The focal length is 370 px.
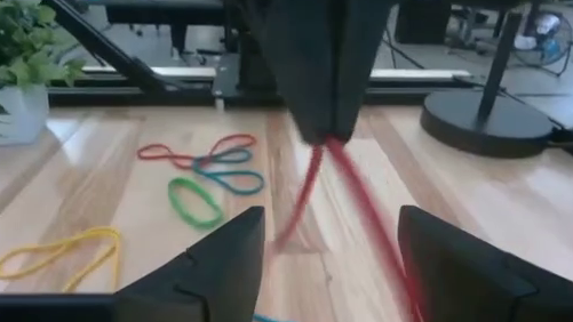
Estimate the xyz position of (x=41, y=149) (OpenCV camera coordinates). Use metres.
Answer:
(-0.259, -0.013, 0.401)

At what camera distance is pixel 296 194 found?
344 mm

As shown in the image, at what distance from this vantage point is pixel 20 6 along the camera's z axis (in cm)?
37.1

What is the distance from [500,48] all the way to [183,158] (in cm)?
38.1

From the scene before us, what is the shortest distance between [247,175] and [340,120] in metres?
0.289

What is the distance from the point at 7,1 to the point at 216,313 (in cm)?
44.2

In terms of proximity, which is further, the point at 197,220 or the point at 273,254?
the point at 197,220

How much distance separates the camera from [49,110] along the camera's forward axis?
488 millimetres

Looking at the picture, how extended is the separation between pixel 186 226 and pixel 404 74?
45.9 centimetres

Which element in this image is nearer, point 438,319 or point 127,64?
point 438,319

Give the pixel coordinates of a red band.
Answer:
(333,195)

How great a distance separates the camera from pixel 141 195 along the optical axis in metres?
0.335

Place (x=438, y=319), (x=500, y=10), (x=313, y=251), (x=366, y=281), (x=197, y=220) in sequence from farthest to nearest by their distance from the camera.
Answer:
1. (x=197, y=220)
2. (x=313, y=251)
3. (x=366, y=281)
4. (x=500, y=10)
5. (x=438, y=319)

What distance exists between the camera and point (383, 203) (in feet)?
1.101

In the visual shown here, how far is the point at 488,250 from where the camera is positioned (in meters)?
0.076

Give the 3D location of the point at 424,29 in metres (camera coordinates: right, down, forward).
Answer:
(1.419, -1.352, 3.756)

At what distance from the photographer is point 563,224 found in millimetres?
316

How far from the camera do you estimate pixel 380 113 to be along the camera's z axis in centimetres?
51.7
